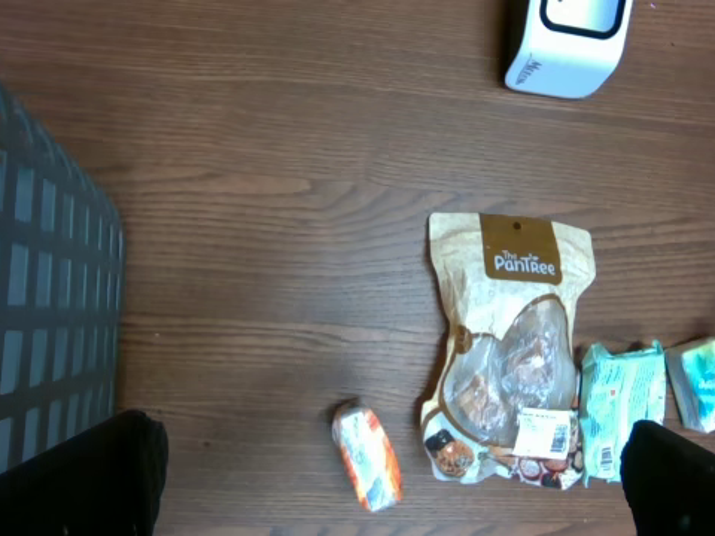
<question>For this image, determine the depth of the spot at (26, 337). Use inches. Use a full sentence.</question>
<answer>In camera coordinates, the spot at (26, 337) has a depth of 8.7 inches.</answer>
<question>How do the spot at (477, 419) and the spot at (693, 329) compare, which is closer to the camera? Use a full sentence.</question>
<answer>Of the spot at (693, 329) and the spot at (477, 419), the one nearer the lens is the spot at (477, 419).</answer>
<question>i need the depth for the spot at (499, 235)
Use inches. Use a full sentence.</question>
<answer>The distance between the lens and the spot at (499, 235) is 16.0 inches.</answer>
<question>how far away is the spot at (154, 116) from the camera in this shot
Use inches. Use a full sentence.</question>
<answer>The distance between the camera and the spot at (154, 116) comes out to 16.4 inches.</answer>
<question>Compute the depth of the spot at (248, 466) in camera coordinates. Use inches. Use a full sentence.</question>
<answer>From the viewpoint of this photo, the spot at (248, 466) is 15.4 inches away.</answer>
